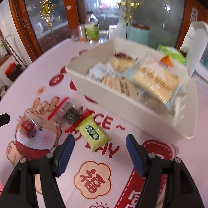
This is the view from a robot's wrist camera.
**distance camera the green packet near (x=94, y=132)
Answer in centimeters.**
Approx. 19.6 centimeters

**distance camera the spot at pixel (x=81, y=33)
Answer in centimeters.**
Approx. 44.7 centimeters

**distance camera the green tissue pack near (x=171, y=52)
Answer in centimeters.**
Approx. 31.3 centimeters

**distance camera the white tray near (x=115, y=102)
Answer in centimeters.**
Approx. 18.8 centimeters

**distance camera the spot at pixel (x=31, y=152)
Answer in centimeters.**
Approx. 18.0 centimeters

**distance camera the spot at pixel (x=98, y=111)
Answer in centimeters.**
Approx. 24.2 centimeters

